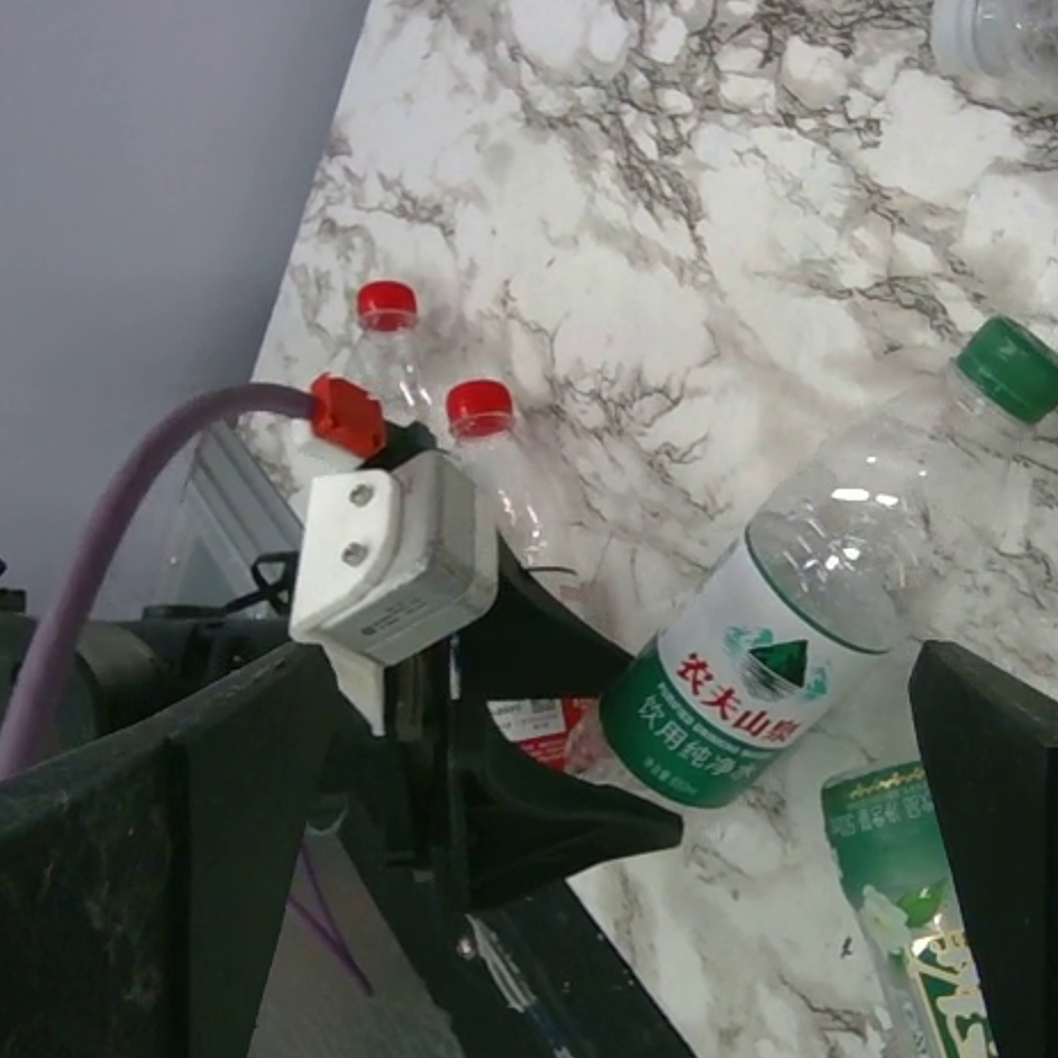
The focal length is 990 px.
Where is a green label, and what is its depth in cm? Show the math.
Pixel: (743, 672)
Edge pixels: (664, 631), (792, 742)
Apparent size = sqrt((792 - 664)^2 + (742 - 631)^2) = 169 px
Physical size: about 5.7 cm
Depth = focal length * physical size / apparent size = 990 * 5.7 / 169 = 33.4 cm
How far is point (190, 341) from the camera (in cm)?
73.1
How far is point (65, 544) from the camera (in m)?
0.76
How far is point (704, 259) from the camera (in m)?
0.43
